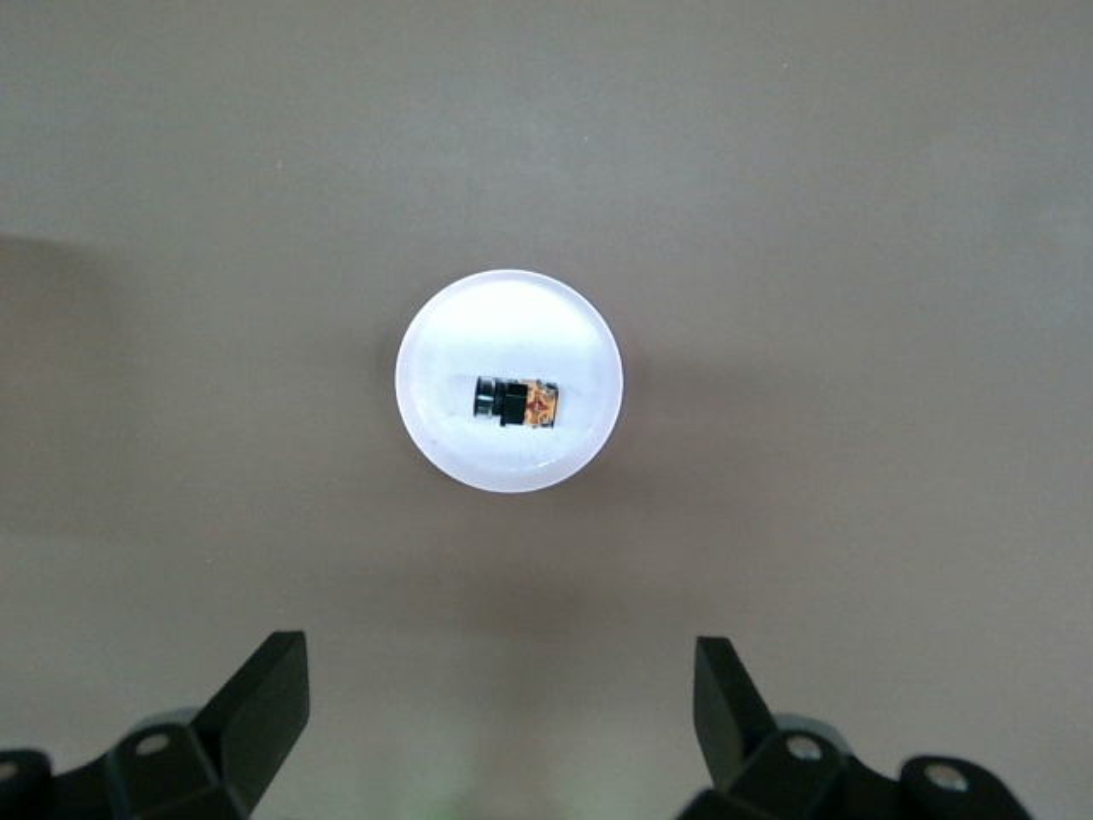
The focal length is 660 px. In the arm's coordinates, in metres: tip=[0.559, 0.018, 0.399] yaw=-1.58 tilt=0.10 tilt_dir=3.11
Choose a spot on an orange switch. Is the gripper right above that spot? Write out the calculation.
Orange switch: at (514, 402)
Spot straight below the gripper: (533, 386)
Gap right in the image ≈ -0.015 m
Gap up in the image ≈ -0.011 m
Image right, in the arm's axes = (cos(yaw), sin(yaw)) = (cos(-1.58), sin(-1.58)) = (-0.009, -1.000)
Image up, in the arm's axes = (-sin(yaw), cos(yaw)) = (1.000, -0.009)
Move = gap right · image right + gap up · image up = -0.015 · (-0.009, -1.000) + (-0.011) · (1.000, -0.009) = (-0.011, 0.015) m
New position = tip + move = (0.559, 0.018) + (-0.011, 0.015) = (0.548, 0.033) m
Length of the move = √((-0.011)² + 0.015²) = 0.019 m
Lined up (within 0.02 m)? 0.019 < 0.02, so yes
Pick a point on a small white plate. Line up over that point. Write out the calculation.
Small white plate: at (446, 443)
Spot straight below the gripper: (533, 386)
Gap right in the image ≈ -0.075 m
Gap up in the image ≈ -0.051 m
Image right, in the arm's axes = (cos(yaw), sin(yaw)) = (cos(-1.58), sin(-1.58)) = (-0.009, -1.000)
Image up, in the arm's axes = (-sin(yaw), cos(yaw)) = (1.000, -0.009)
Move = gap right · image right + gap up · image up = -0.075 · (-0.009, -1.000) + (-0.051) · (1.000, -0.009) = (-0.050, 0.075) m
New position = tip + move = (0.559, 0.018) + (-0.050, 0.075) = (0.509, 0.093) m
Length of the move = √((-0.050)² + 0.075²) = 0.090 m
Already lined up (within 0.02 m)? 0.090 ≥ 0.02, so no
